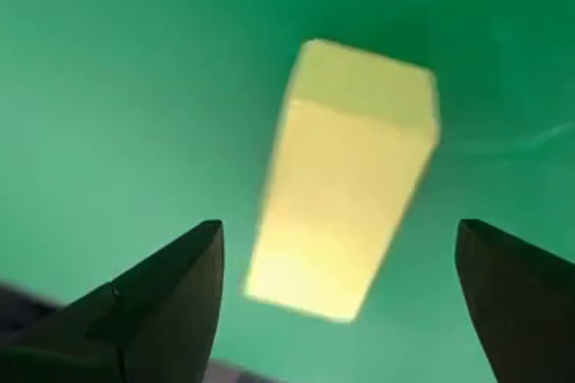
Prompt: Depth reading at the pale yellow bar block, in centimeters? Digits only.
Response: 11.1

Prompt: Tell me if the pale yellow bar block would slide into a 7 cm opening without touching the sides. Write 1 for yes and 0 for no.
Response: 1

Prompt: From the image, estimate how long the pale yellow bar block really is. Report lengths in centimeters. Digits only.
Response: 7.2

